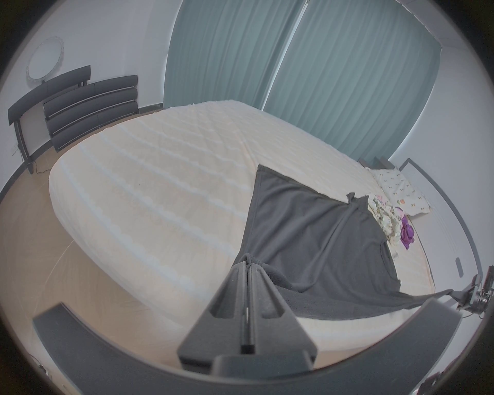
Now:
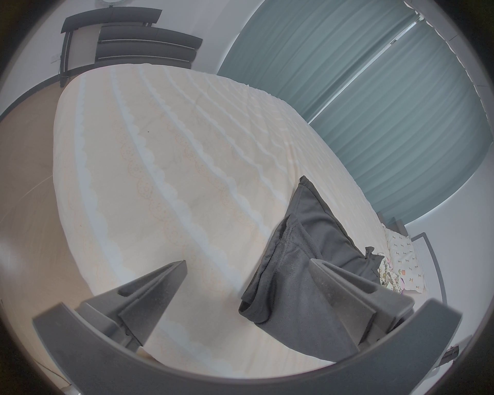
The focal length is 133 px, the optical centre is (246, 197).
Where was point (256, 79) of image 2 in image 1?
[200, 89]
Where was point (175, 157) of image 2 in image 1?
[164, 193]
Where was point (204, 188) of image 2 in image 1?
[190, 204]
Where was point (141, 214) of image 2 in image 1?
[160, 233]
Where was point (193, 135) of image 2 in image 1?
[169, 173]
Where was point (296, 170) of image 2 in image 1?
[254, 161]
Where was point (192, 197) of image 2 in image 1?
[185, 212]
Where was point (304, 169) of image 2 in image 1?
[262, 156]
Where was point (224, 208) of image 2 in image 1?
[207, 210]
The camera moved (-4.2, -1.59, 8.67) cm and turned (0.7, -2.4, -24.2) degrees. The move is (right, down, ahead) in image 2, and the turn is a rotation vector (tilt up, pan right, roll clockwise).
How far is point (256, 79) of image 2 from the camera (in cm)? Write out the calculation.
Same point in image 1: (200, 89)
Lens distortion: too large to triangulate
Depth: about 137.0 cm
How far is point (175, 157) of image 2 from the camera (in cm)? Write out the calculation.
Same point in image 1: (164, 193)
Lens distortion: too large to triangulate
Depth: about 16.0 cm
